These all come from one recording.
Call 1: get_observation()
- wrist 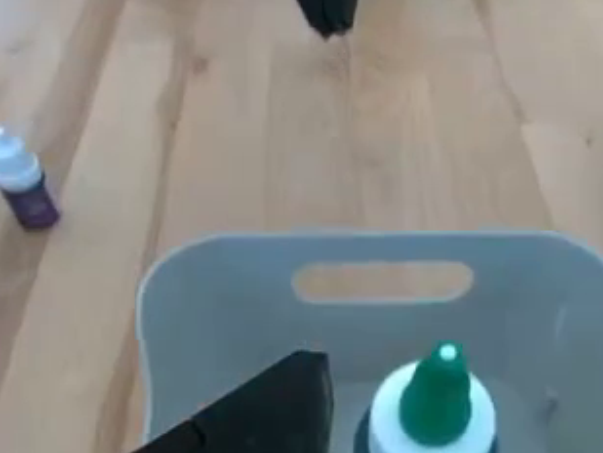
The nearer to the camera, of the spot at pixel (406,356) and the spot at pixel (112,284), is the spot at pixel (406,356).
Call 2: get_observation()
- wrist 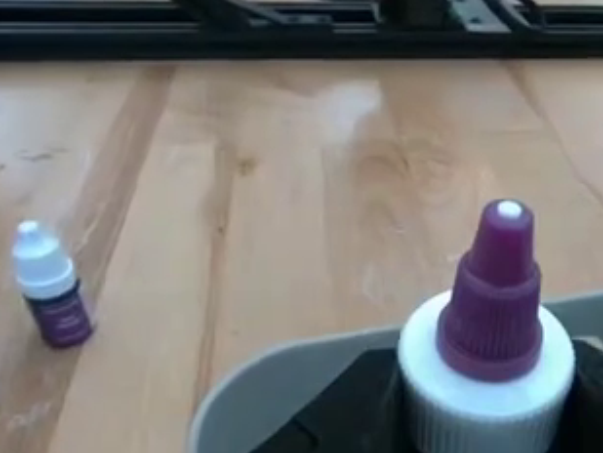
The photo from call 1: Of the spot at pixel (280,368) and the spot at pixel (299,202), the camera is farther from the spot at pixel (299,202).
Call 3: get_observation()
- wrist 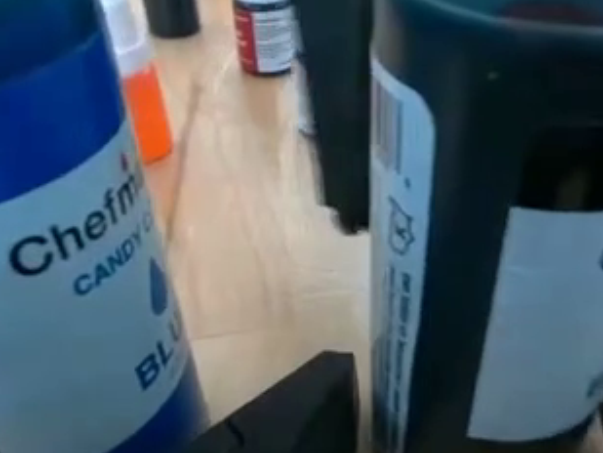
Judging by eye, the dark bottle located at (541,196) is 5.6cm from the camera.
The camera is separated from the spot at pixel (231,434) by 7.2cm.
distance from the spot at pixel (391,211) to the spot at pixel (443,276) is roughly 0.9cm
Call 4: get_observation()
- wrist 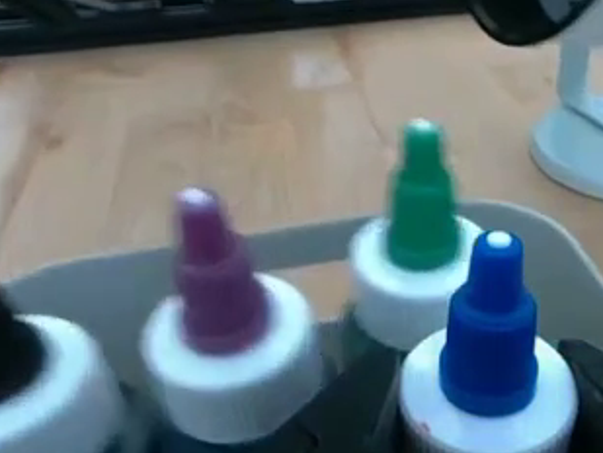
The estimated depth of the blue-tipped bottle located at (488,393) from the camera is 8.0cm.
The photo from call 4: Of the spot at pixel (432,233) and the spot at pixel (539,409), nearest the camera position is the spot at pixel (539,409).
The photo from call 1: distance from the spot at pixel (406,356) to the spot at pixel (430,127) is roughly 16.3cm
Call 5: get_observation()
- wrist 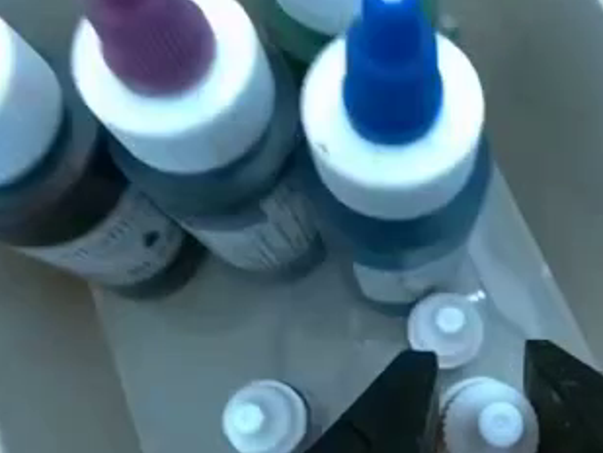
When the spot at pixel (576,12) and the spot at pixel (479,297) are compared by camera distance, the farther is the spot at pixel (479,297).
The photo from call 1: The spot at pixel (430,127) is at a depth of 34.9cm.
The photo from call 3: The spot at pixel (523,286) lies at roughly 6.2cm from the camera.
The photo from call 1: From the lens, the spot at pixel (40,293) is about 28.4cm away.
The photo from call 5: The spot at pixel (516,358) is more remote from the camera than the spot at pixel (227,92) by 7.0cm.
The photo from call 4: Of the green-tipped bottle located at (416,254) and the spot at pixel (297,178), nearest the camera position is the green-tipped bottle located at (416,254).
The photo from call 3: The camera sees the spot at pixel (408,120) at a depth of 6.0cm.
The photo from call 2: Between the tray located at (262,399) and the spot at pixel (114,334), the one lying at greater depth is the spot at pixel (114,334).
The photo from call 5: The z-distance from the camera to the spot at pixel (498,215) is 18.3cm.
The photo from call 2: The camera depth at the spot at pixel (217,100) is 42.1cm.
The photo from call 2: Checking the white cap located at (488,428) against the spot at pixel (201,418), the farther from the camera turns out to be the spot at pixel (201,418).
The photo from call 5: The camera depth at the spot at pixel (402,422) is 7.2cm.
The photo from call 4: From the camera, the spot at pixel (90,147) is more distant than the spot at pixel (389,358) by 29.0cm.
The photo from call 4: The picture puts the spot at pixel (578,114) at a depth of 33.4cm.
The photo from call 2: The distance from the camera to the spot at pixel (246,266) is 28.2cm.
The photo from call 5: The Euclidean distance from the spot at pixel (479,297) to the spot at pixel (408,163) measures 9.6cm.
